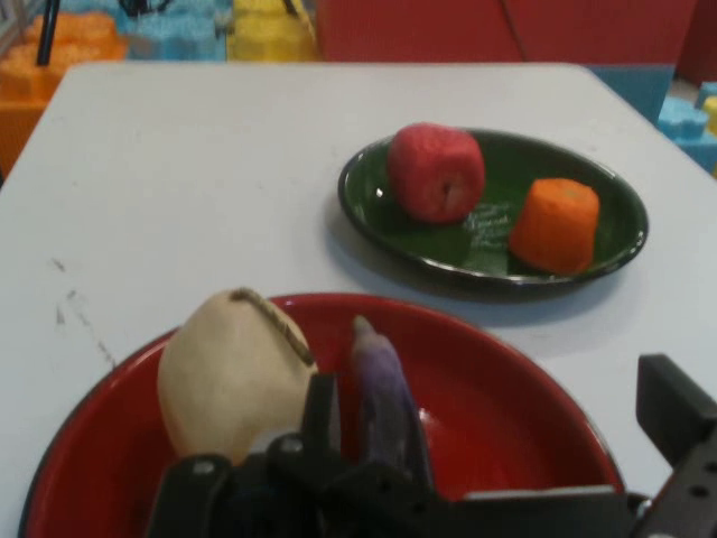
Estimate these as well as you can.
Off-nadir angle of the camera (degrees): 54°
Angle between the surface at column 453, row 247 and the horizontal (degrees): 1°
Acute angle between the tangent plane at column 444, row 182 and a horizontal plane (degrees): 83°
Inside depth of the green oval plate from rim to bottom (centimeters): 3.0 centimeters
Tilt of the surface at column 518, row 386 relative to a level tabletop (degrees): 58°
